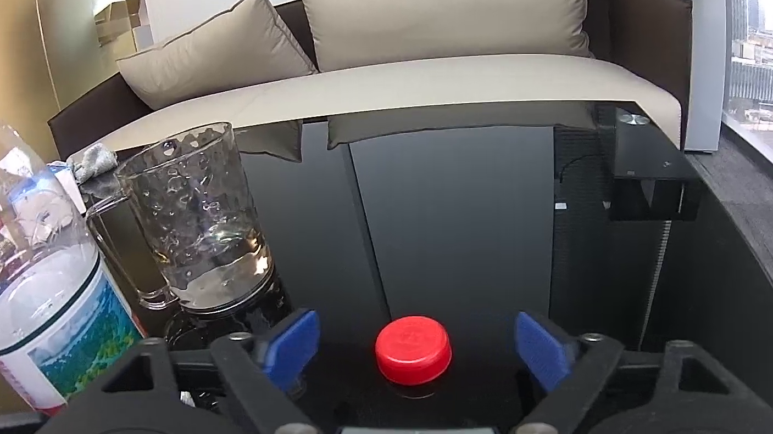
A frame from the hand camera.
Sliding the mug straight sideways in the image until it meets the red cap at [412, 349], which direction would it travel: left or right?
right

If a robot used the red cap at [412, 349]'s position as its estimate of where the mug is, which way would that estimate be off in the image, right or left?
right

